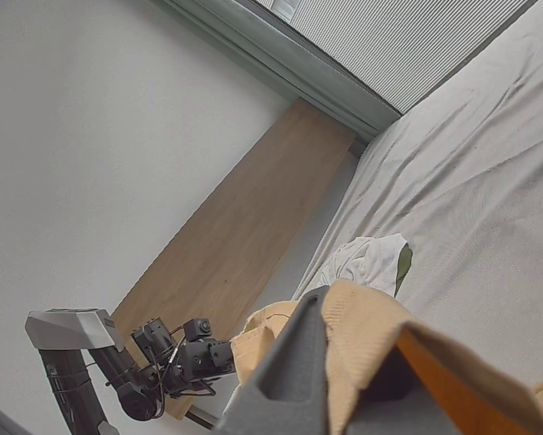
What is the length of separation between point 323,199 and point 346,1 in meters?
0.943

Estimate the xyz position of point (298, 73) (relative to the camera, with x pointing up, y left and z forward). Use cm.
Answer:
(70.7, -12.0, 129.8)

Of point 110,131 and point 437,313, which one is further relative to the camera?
point 110,131

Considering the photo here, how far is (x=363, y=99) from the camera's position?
1259 mm

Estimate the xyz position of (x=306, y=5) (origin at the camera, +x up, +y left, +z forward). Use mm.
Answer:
(1018, -135, 1131)

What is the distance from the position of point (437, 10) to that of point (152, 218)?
143.6cm

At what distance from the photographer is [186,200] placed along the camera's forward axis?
1.218 metres

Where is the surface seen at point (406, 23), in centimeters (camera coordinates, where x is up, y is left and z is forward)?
(80.3, -55.2, 92.0)

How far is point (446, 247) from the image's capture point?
0.467 meters

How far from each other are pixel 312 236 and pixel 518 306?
100.9cm

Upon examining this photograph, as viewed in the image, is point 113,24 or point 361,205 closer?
point 361,205

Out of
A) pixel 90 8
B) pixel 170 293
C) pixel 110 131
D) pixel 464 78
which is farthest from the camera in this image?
pixel 90 8

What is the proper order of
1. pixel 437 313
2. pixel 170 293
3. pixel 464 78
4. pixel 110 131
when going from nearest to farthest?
pixel 437 313 < pixel 464 78 < pixel 170 293 < pixel 110 131

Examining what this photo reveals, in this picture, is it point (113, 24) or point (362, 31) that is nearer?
point (362, 31)

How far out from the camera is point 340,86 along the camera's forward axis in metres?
1.255

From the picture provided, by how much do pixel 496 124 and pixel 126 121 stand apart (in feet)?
4.667

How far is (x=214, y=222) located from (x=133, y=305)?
435 mm

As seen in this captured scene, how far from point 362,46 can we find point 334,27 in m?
0.173

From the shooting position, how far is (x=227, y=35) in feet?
4.367

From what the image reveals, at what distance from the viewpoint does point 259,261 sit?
1.164 metres

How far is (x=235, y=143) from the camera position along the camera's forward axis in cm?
136.1

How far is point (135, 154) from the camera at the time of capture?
3.976 ft

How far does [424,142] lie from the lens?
2.616 ft
